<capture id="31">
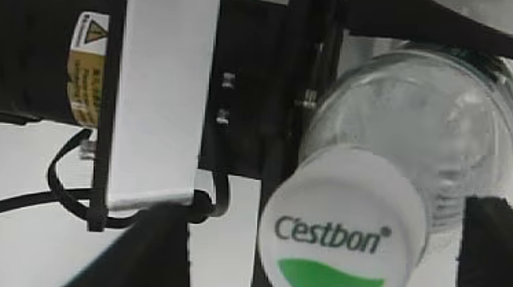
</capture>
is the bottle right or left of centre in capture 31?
Right
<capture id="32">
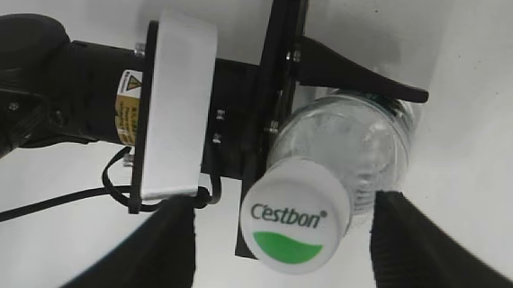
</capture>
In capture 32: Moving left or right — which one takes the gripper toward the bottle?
Right
